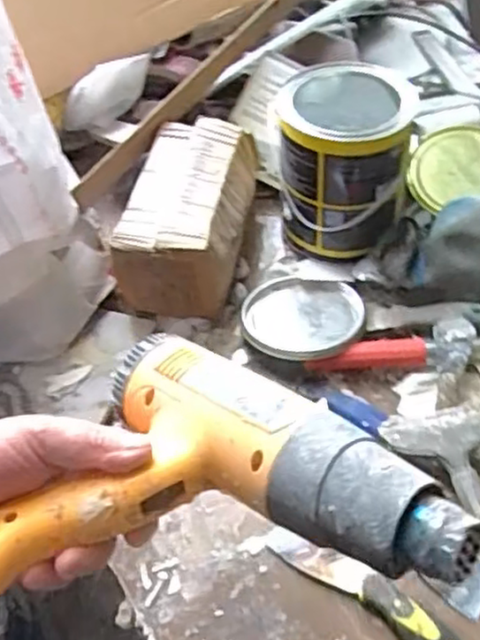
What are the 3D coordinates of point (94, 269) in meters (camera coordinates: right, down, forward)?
(-0.155, -0.055, 0.779)

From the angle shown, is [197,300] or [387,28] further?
[387,28]

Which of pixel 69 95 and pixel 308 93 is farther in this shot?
pixel 69 95

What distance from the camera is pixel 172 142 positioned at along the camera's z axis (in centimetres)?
79.8

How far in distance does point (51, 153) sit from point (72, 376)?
0.747ft

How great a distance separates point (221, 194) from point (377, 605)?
428 millimetres

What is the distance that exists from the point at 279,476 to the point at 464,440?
321 mm

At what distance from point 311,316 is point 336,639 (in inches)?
12.58

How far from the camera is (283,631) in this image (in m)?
0.593

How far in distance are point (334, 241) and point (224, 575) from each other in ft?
1.204

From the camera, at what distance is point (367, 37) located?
3.487 ft

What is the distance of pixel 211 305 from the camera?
30.88 inches

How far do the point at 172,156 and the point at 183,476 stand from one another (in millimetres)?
467

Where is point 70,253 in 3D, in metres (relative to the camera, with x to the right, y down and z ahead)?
(-0.175, -0.070, 0.754)

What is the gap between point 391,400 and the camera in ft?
2.319

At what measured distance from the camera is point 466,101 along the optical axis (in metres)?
0.861

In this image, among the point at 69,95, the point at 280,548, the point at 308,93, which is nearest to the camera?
the point at 280,548

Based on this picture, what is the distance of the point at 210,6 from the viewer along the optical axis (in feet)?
2.921

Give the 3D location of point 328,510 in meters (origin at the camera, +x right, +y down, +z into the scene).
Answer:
(0.046, 0.097, 0.358)

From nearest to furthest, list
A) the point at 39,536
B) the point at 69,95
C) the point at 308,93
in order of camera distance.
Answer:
the point at 39,536, the point at 308,93, the point at 69,95

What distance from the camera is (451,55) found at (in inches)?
38.99

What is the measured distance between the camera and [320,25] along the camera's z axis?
97.6 cm

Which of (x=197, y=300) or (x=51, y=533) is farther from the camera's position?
(x=197, y=300)
